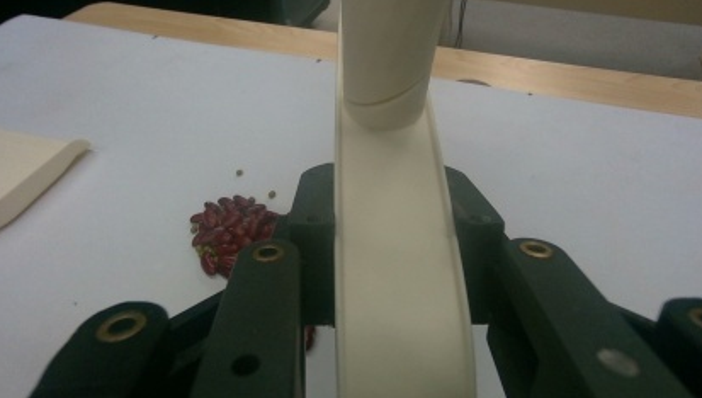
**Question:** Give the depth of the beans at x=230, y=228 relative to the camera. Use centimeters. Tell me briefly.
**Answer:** It's about 23.1 cm away.

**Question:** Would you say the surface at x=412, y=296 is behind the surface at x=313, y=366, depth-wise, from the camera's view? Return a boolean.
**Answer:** False

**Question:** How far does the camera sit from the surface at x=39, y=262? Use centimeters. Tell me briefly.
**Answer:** Maybe 22.2 cm.

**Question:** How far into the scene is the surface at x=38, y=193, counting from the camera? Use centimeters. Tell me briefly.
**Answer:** The depth is 25.4 cm.

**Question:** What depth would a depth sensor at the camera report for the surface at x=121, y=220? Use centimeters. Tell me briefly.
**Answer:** 24.3 cm or so.

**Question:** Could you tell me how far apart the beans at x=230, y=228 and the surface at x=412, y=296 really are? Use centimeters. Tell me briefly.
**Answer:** 18.1 cm or so.

